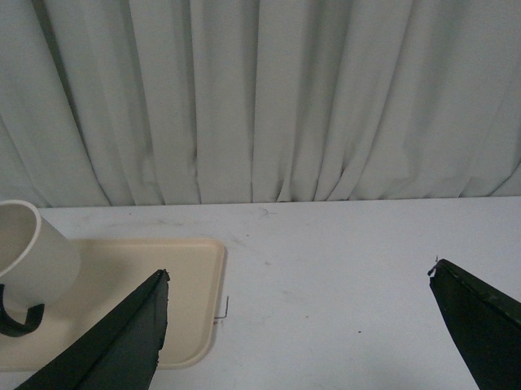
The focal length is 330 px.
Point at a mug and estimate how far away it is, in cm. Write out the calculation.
Location: (41, 260)
Opposite edges: (40, 214), (40, 322)
Apparent size = 322 - 214 = 108 px
Actual size ≈ 11.5 cm
Depth = focal length × actual size / apparent size = 330 × 11.5 / 108 = 35.1 cm
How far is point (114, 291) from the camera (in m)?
0.442
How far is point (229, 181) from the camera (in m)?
0.597
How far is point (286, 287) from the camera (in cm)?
44.9
